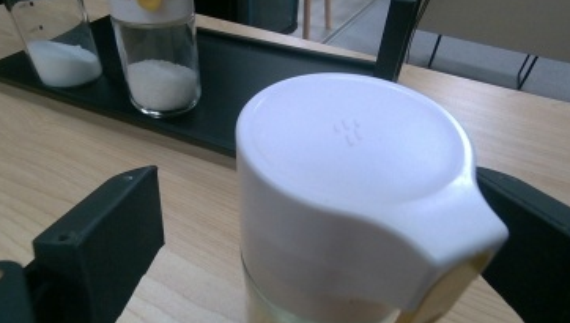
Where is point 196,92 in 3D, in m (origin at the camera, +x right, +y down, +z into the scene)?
(-0.074, -0.058, 0.284)

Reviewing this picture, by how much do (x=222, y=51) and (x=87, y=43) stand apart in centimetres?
14.0

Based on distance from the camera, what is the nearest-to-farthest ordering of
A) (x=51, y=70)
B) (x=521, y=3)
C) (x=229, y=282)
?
(x=229, y=282), (x=51, y=70), (x=521, y=3)

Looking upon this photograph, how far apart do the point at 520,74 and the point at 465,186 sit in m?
2.210

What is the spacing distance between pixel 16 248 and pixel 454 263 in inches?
9.41

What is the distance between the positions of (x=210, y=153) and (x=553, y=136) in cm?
30.9

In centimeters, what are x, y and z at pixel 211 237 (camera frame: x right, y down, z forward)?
(-4.6, 4.7, 21.5)

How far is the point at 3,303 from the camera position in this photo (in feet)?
0.164

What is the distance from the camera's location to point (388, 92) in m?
0.102

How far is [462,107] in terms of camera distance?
0.346 metres

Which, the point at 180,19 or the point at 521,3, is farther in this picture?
the point at 521,3

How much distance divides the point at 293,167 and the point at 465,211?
35 millimetres

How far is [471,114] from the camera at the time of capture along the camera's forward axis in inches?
13.32

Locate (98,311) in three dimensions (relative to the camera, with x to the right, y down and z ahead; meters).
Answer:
(-0.036, 0.029, 0.066)

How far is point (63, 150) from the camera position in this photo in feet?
0.877

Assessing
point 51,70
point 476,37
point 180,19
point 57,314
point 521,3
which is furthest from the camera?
point 476,37

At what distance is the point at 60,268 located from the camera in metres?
0.060

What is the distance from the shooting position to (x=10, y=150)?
26.4 cm

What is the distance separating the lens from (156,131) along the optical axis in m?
0.290

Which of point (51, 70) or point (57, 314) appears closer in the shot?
point (57, 314)

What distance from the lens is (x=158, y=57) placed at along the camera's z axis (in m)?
0.247

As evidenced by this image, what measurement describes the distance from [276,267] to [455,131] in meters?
0.058

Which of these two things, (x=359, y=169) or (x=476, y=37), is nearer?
(x=359, y=169)
